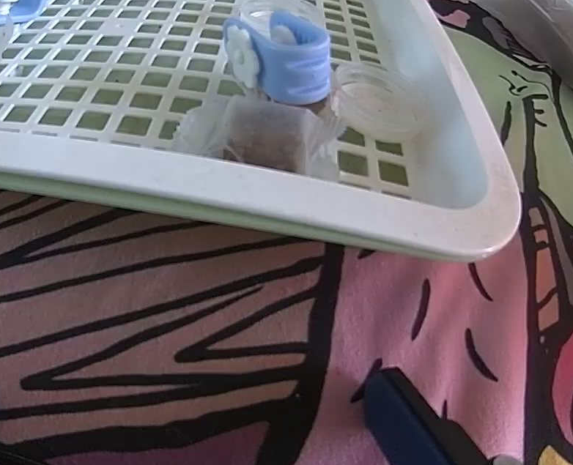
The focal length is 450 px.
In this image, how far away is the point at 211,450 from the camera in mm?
102

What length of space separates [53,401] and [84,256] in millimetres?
47

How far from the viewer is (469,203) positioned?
0.432 feet

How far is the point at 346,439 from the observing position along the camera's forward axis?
110 mm

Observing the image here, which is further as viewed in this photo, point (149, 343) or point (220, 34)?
point (220, 34)

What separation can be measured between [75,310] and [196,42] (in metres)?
0.138

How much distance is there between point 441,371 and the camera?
0.127 m

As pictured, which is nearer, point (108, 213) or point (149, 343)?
point (149, 343)

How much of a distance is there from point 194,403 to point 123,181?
59 mm

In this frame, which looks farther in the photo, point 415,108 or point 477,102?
point 415,108

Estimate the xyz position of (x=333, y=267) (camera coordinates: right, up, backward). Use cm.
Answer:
(1.5, -1.1, -14.3)

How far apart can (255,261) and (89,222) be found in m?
0.056

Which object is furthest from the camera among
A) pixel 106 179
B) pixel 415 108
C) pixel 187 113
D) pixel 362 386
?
pixel 415 108

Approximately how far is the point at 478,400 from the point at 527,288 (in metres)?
0.054

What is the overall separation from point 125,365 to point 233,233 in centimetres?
5.5

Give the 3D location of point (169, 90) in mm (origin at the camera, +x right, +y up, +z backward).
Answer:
(-44, 56, -166)

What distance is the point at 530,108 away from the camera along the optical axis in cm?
24.0

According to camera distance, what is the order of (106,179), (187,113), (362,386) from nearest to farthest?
1. (106,179)
2. (362,386)
3. (187,113)

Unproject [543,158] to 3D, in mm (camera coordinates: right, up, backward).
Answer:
(140, 38, -210)

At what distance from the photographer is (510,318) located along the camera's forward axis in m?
0.144

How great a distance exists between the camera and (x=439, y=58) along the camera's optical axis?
0.579 feet

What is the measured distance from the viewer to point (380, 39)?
0.230 metres

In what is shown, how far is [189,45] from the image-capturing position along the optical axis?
19.2cm
